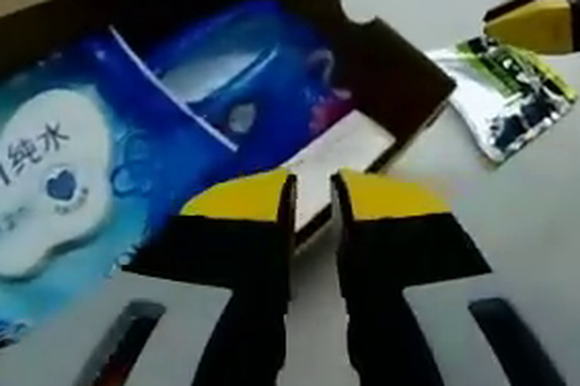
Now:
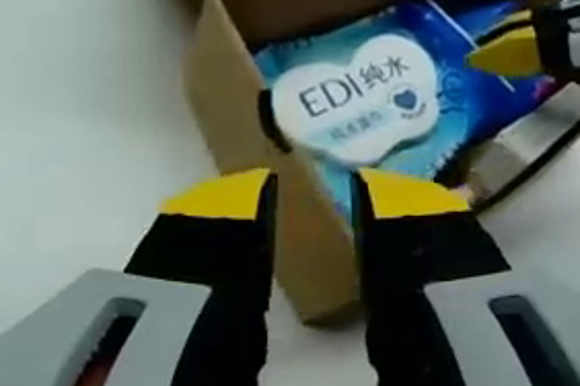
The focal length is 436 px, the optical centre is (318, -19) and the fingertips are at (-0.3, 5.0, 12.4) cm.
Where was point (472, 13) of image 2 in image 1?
[194, 30]
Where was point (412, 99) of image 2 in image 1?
[70, 185]
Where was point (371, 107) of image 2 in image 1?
[18, 200]
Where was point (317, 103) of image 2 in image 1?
out of view
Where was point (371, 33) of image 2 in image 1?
[30, 91]
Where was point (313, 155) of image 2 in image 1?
out of view
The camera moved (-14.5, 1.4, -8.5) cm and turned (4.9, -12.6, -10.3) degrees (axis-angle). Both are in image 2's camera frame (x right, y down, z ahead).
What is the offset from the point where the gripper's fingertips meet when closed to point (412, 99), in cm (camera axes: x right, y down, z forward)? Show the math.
Match in image 1: (70, 185)
Lens distortion: too large to triangulate
Depth ≈ 25.3 cm
Right of the camera ≈ 5.7 cm
Down from the camera ≈ 7.1 cm
Offset = (right, down, depth) − fingertips = (5.7, 7.1, 25.3) − (-0.3, 5.0, 12.4) = (6.0, 2.1, 12.9) cm
If I closed now, would that point be between the fingertips? no
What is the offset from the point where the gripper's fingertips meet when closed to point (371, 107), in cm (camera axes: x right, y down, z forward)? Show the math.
Match in image 1: (18, 200)
Lens distortion: too large to triangulate
Depth ≈ 24.4 cm
Right of the camera ≈ 3.0 cm
Down from the camera ≈ 7.3 cm
Offset = (right, down, depth) − fingertips = (3.0, 7.3, 24.4) − (-0.3, 5.0, 12.4) = (3.3, 2.3, 12.0) cm
If I closed now, would that point be between the fingertips? no
